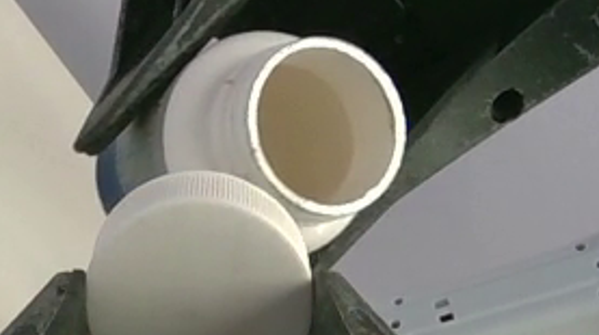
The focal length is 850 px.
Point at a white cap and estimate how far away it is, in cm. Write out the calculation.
Pixel: (202, 290)
Edges: (87, 289), (310, 289)
Size in pixels = 310 - 87 = 223 px
Real size ≈ 3.6 cm
Depth = focal length × real size / size in pixels = 850 × 3.6 / 223 = 13.7 cm
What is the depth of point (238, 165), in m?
0.161
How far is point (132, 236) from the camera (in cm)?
13.4
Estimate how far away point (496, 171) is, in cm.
77.2
